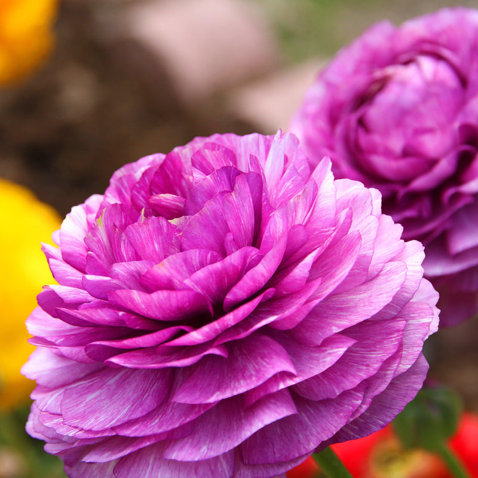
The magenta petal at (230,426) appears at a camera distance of 20.0 centimetres.
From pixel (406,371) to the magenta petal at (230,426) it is 3.6 centimetres.
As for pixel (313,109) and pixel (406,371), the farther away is pixel (313,109).
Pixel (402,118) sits 27.3 centimetres from the camera.
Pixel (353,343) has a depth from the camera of 20.2 centimetres.
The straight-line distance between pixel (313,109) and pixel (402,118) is 3.1 centimetres.
